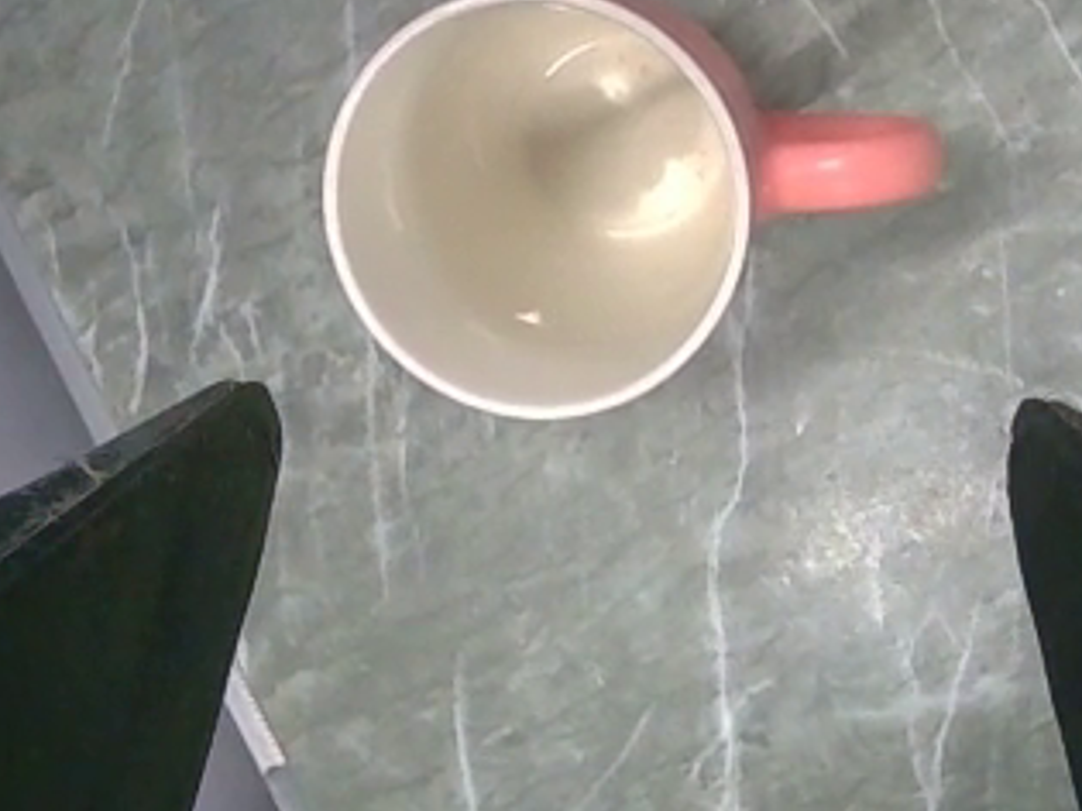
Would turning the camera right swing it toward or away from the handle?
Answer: Toward.
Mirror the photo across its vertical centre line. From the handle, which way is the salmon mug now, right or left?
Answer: Right.
